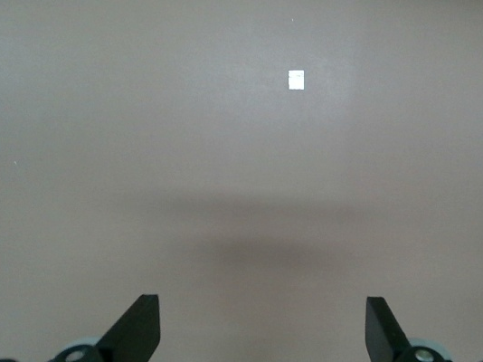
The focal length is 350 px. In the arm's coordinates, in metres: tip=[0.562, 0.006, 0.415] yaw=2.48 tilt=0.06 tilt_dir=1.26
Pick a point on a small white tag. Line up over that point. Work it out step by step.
Small white tag: pixel (296, 75)
Going straight down, the gripper lands at: (274, 171)
Gap right in the image ~ 0.037 m
Gap up in the image ~ 0.154 m
Image right, in the arm's axes = (cos(yaw), sin(yaw)) = (cos(2.48), sin(2.48)) = (-0.789, 0.614)
Image up, in the arm's axes = (-sin(yaw), cos(yaw)) = (-0.614, -0.789)
Move = gap right * image right + gap up * image up = 0.037 * (-0.789, 0.614) + 0.154 * (-0.614, -0.789) = (-0.124, -0.099) m
New position = tip + move = (0.562, 0.006) + (-0.124, -0.099) = (0.438, -0.093) m
Length of the move = sqrt((-0.124)**2 + (-0.099)**2) = 0.159 m
Lined up to begin with (within 0.02 m)? 0.159 >= 0.02, so no
